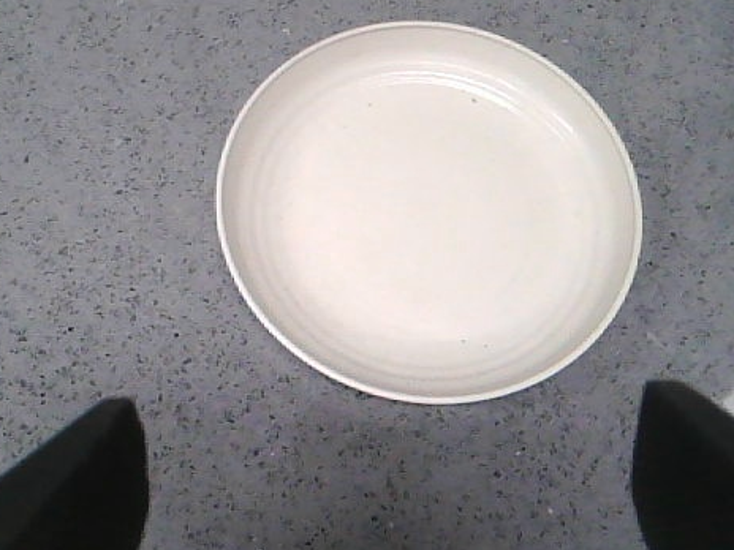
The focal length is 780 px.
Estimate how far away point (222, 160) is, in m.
0.36
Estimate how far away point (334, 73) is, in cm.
39.4
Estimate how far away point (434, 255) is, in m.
0.37
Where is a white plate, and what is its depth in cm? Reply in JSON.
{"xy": [431, 207], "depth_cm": 37.7}
